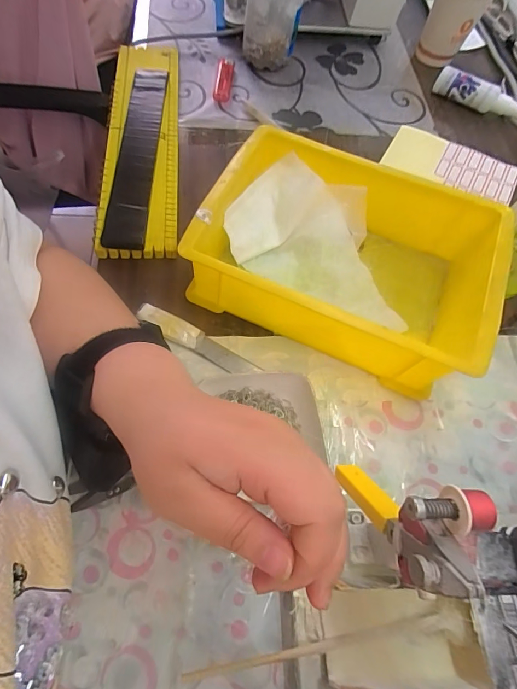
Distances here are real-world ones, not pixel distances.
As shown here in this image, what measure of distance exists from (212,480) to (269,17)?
56.6 cm

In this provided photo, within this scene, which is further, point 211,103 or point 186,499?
point 211,103

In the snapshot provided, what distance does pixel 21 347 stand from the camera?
211 mm

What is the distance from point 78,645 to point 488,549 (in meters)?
0.247

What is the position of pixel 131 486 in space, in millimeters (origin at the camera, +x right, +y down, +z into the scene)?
(-99, 109, 280)

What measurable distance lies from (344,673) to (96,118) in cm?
71.4

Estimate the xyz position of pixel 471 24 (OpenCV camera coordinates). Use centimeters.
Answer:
(26.5, -41.3, 54.6)

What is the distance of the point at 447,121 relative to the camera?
22.49 inches

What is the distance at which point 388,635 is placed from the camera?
0.244 m

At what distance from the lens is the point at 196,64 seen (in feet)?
1.737

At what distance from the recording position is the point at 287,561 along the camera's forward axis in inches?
5.84

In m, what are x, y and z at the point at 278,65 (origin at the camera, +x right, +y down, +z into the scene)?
(0.019, -0.371, 0.526)

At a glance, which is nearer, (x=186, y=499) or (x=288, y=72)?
(x=186, y=499)

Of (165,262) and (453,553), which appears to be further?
(165,262)

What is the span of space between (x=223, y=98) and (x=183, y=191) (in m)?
0.151

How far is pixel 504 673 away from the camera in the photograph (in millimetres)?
218

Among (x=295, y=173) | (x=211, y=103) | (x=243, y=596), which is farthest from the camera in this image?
(x=211, y=103)

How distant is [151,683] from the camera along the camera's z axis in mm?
232

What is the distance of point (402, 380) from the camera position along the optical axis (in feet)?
1.126

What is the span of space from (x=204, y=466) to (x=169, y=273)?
261 mm

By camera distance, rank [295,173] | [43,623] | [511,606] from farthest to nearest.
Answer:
[295,173]
[511,606]
[43,623]

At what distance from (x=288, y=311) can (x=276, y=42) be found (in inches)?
15.73

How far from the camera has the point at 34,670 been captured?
0.196 m
